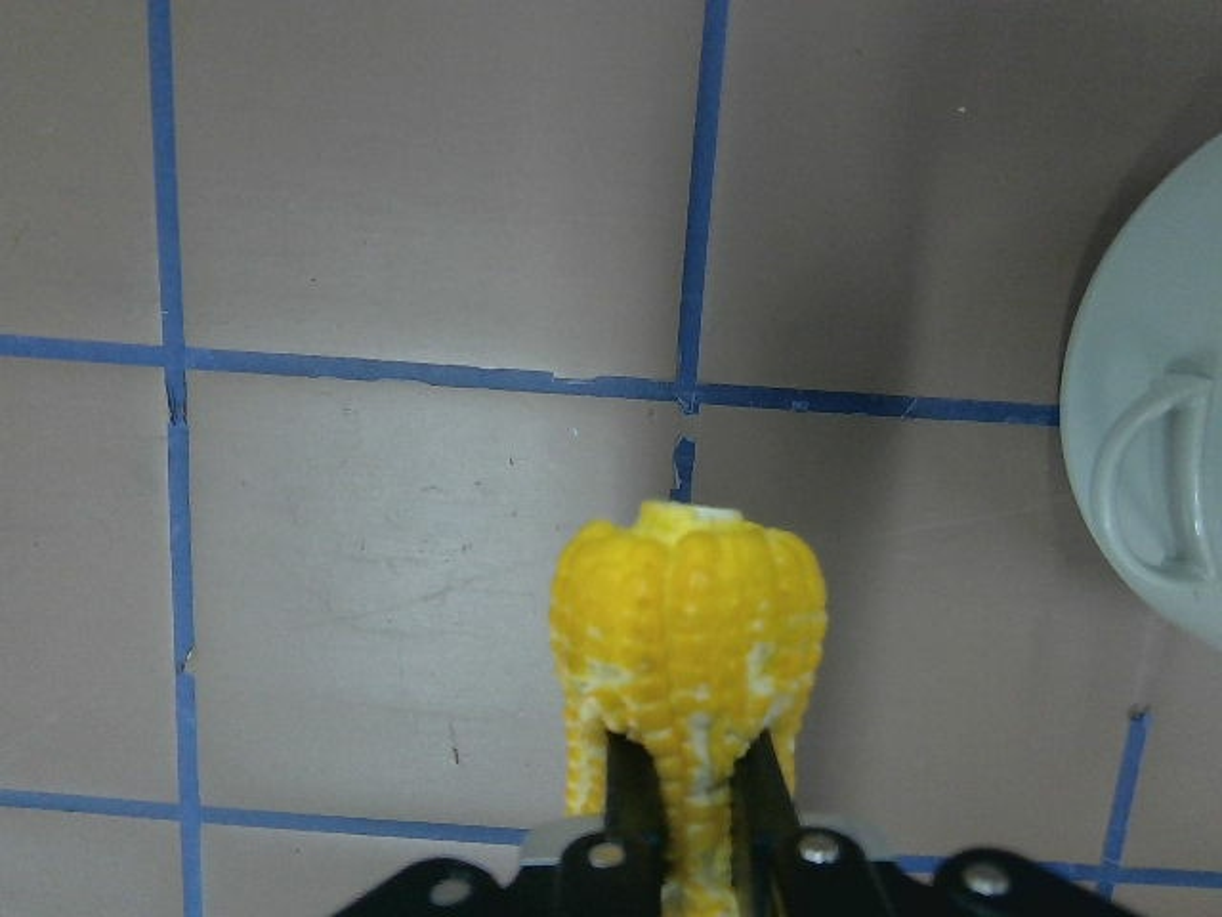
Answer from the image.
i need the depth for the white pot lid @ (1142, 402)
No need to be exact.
29 cm
